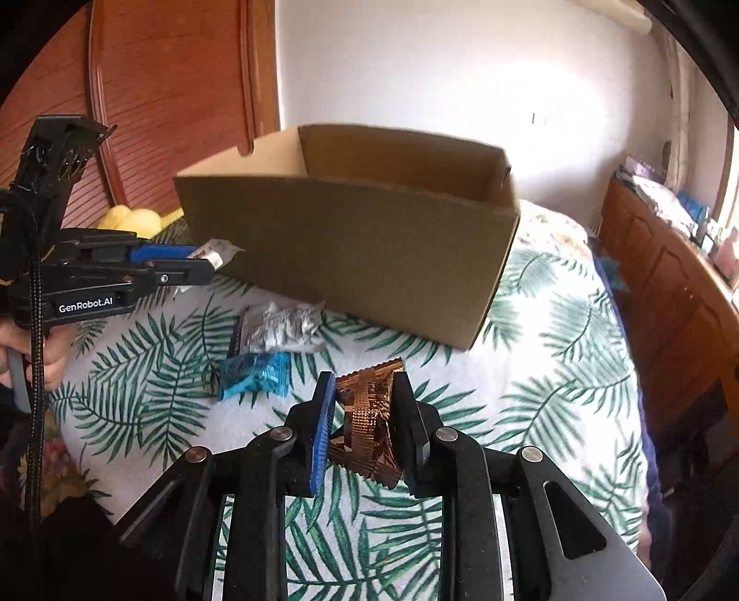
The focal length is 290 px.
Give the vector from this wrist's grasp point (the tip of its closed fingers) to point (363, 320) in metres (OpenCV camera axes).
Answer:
(0.000, -0.025, 0.116)

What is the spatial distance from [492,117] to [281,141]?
1742 millimetres

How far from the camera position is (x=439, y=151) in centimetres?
32.2

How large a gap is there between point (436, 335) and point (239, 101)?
4.184 ft

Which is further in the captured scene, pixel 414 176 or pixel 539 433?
pixel 414 176

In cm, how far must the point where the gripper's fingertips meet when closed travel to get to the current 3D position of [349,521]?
8.7

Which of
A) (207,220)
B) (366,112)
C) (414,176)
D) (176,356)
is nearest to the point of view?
(176,356)

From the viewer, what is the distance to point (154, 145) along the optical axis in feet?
2.100

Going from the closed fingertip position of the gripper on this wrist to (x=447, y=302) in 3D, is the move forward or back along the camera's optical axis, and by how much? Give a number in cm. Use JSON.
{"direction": "forward", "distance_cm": 6.3}

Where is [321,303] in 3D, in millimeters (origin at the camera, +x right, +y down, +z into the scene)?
(-35, -2, 240)

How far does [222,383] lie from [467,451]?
0.177 m

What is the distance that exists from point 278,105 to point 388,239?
7.507ft

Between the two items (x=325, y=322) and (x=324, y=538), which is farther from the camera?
(x=325, y=322)

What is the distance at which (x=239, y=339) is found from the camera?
0.225m

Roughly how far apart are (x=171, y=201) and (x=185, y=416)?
0.947m

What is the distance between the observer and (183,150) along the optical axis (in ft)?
2.492

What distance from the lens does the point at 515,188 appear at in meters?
0.165

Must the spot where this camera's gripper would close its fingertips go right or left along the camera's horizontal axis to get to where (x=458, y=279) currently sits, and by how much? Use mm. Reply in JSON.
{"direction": "right", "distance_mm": 61}

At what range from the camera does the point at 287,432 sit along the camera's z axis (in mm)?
78

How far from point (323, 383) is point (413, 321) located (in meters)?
0.124

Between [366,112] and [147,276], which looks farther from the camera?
[366,112]

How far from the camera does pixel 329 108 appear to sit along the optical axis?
5.659 feet

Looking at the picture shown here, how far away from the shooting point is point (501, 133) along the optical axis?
1.458 meters

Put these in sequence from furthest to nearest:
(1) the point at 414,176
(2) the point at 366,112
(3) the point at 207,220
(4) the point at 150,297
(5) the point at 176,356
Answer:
(2) the point at 366,112
(1) the point at 414,176
(4) the point at 150,297
(3) the point at 207,220
(5) the point at 176,356

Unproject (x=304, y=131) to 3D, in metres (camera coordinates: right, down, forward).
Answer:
(-0.089, -0.269, 0.371)

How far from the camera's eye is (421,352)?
0.723ft

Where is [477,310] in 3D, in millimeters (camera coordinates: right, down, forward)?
(80, 3, 186)
